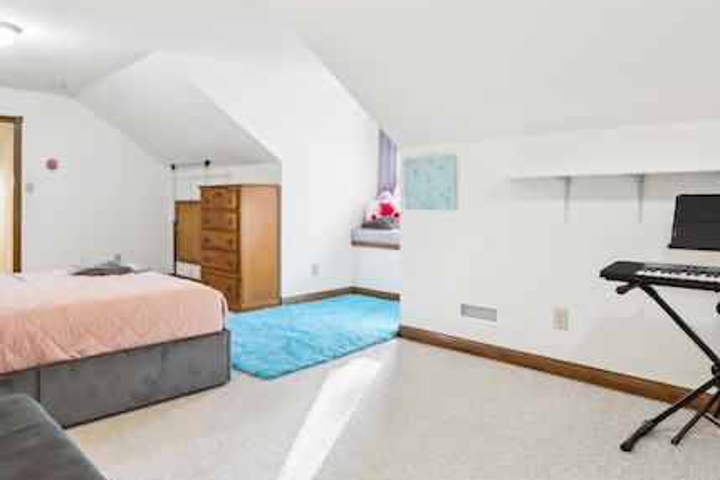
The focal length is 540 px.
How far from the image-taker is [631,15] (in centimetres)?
247

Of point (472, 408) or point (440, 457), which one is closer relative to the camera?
point (440, 457)

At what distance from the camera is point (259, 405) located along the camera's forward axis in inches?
116

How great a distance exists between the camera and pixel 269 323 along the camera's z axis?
4660mm

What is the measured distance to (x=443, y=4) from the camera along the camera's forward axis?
2766mm

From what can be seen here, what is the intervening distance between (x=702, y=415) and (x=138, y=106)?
17.3 ft

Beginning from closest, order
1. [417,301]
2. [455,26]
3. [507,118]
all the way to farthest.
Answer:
[455,26]
[507,118]
[417,301]

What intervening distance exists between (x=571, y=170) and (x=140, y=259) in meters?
5.35

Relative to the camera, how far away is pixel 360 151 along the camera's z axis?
6.18 m

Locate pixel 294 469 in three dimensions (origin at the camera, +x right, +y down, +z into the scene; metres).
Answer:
(-0.28, 0.94, 2.28)

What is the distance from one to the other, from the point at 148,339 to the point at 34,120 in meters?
4.19

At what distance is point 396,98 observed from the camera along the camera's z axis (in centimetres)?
371

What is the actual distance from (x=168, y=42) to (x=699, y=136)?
143 inches

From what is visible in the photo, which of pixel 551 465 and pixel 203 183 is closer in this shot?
pixel 551 465

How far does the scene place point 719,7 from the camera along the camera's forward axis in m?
2.30

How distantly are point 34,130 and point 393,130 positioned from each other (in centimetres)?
422

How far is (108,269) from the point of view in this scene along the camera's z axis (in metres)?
3.55

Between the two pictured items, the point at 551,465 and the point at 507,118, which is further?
the point at 507,118

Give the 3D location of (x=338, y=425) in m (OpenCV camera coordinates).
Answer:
(-0.11, 0.91, 2.71)

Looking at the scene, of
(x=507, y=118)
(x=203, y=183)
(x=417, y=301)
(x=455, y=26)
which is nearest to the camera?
(x=455, y=26)

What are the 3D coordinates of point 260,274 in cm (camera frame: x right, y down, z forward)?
(-98, 33, 527)

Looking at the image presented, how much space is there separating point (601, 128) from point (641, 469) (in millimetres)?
1835

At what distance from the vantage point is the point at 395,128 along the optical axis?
408 cm
